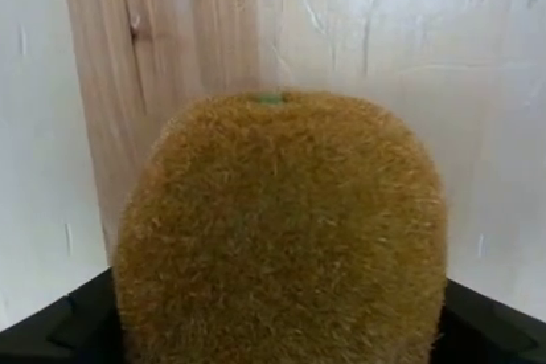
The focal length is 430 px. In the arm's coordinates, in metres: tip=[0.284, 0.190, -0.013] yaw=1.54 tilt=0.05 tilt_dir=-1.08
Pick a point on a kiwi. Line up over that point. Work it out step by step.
Kiwi: at (279, 260)
Going straight down, the gripper lands at: (265, 261)
Error right in the picture ≈ 0.000 m
Error up in the picture ≈ 0.023 m
Picture right, in the arm's axes = (cos(yaw), sin(yaw)) = (cos(1.54), sin(1.54)) = (0.031, 1.000)
Picture up, in the arm's axes = (-sin(yaw), cos(yaw)) = (-1.000, 0.031)
Move = error right * picture right + error up * picture up = 0.000 * (0.031, 1.000) + 0.023 * (-1.000, 0.031) = (-0.023, 0.001) m
New position = tip + move = (0.284, 0.190) + (-0.023, 0.001) = (0.261, 0.191) m
Distance to move = sqrt((-0.023)^2 + 0.001^2) = 0.023 m
Lined up already (within 0.02 m)? 0.023 >= 0.02, so no
